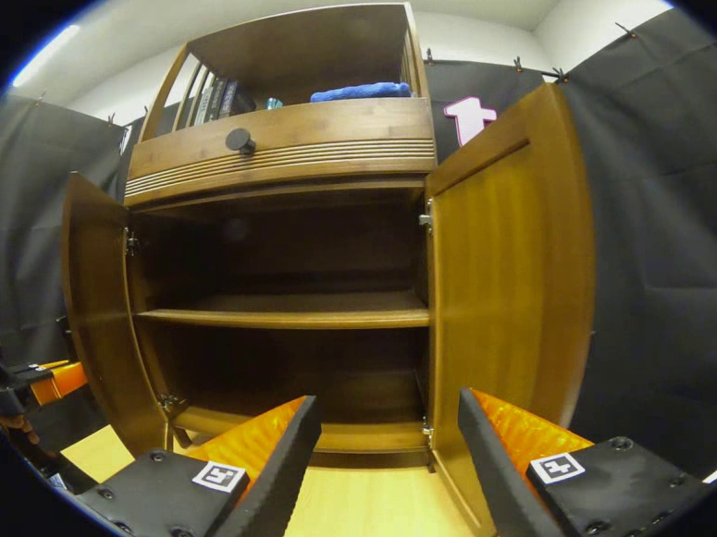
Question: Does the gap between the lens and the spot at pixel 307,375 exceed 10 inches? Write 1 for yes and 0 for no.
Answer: 1

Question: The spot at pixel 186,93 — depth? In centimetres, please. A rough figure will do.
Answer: 57 centimetres

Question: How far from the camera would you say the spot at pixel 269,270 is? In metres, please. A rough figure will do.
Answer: 0.85 metres

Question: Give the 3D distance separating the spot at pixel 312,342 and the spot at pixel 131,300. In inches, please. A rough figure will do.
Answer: 22 inches

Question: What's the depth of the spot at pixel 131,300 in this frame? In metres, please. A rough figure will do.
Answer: 0.46 metres

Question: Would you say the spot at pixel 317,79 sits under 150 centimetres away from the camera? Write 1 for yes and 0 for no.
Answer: 1

